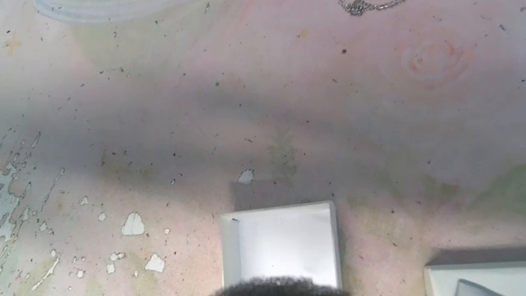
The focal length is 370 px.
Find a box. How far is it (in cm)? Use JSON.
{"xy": [277, 240], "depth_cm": 25.9}
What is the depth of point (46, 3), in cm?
37.1
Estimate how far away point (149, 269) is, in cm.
29.2
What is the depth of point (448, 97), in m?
0.237
